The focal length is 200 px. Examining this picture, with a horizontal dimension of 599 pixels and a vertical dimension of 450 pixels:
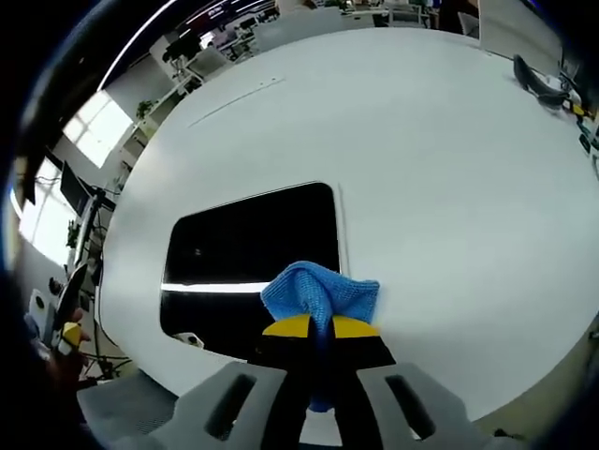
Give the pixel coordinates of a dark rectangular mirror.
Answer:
(248,253)

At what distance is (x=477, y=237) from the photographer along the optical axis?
117mm

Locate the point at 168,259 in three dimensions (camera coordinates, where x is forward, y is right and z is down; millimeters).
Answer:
(214, -192, 42)

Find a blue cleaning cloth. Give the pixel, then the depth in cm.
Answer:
(321, 292), 10.4 cm

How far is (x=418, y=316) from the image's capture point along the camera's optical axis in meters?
0.112

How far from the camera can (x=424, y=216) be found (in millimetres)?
141

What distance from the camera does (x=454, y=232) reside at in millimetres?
127

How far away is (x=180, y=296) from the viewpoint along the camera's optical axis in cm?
18.0

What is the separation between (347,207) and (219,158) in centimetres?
22.6

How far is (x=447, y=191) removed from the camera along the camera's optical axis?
0.141 metres

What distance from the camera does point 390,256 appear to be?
137 mm

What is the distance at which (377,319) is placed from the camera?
4.75 inches

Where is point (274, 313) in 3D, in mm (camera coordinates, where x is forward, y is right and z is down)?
(122, -24, 57)

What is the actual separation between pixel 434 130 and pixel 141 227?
0.514m

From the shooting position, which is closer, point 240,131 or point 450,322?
point 450,322

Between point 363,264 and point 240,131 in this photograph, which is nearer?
point 363,264

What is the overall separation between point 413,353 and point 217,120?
1.669 ft

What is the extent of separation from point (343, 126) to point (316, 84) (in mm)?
164

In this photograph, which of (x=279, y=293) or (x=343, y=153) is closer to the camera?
(x=279, y=293)
